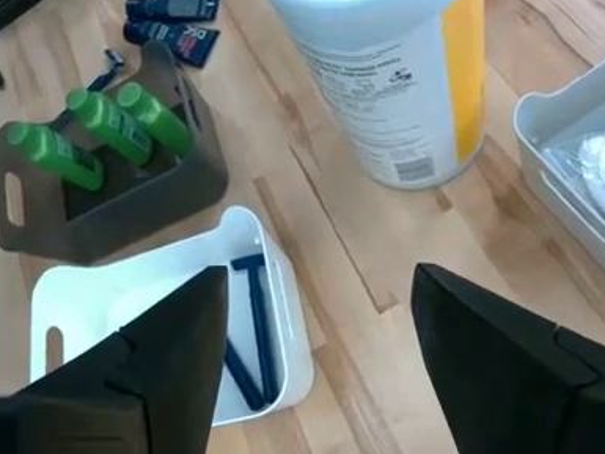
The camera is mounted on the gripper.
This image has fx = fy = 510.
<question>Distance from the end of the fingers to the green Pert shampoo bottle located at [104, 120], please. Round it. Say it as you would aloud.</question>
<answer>Thirty-eight centimetres</answer>
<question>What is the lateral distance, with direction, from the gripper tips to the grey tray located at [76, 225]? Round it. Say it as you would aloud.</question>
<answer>Left: seventeen centimetres</answer>
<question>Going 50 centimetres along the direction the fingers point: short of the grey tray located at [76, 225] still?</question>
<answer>No</answer>
